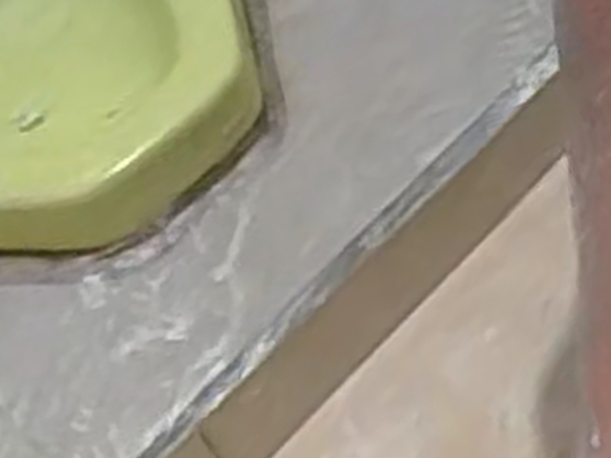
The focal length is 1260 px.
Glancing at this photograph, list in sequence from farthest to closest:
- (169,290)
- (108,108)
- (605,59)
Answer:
(108,108)
(169,290)
(605,59)

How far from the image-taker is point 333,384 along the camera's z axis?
0.670 meters

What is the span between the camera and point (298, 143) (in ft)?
2.279

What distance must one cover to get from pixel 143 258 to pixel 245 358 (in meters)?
0.087

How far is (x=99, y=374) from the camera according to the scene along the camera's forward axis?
635 millimetres

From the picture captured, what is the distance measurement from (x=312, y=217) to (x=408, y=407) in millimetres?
113

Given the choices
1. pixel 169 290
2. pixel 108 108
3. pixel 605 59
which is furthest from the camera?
pixel 108 108

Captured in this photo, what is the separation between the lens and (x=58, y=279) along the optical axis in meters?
0.674

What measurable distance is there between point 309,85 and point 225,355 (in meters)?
0.175

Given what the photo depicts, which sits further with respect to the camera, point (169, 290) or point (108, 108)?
point (108, 108)

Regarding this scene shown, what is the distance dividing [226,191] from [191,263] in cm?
4.5

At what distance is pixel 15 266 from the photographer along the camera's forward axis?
0.683 meters

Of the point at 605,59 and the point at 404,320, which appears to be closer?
the point at 605,59

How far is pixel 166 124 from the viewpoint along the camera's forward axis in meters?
0.662

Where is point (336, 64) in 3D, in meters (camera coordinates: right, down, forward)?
(0.018, -0.095, 0.725)

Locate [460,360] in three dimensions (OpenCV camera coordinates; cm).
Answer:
(8.4, 7.1, 67.6)

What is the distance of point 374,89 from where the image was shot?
0.710 meters

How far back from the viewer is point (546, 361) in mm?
663

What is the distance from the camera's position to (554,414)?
643mm

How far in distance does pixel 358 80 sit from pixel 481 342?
0.164 m

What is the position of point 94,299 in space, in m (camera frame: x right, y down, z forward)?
(-0.106, 0.036, 0.663)

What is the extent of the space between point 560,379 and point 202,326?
7.34 inches

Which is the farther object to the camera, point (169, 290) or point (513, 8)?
point (513, 8)
